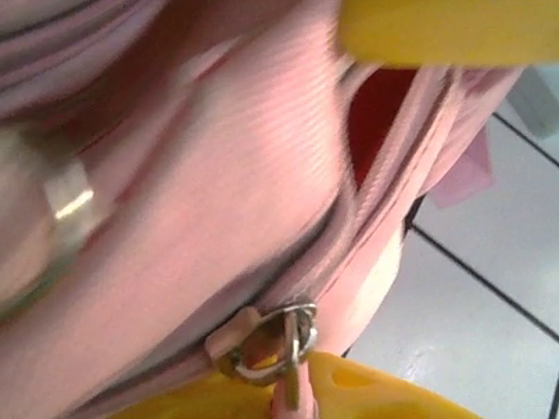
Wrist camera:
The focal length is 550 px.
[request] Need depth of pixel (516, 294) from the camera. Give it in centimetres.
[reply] About 26.7 centimetres.
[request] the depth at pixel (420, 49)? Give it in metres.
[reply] Looks like 0.076 metres.
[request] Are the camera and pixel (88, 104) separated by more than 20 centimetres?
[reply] no
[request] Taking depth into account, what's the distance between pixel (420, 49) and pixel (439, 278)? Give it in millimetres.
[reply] I get 193 millimetres.
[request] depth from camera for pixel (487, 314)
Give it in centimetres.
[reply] 25.6 centimetres from the camera.
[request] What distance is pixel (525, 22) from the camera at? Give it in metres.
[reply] Looks like 0.068 metres.
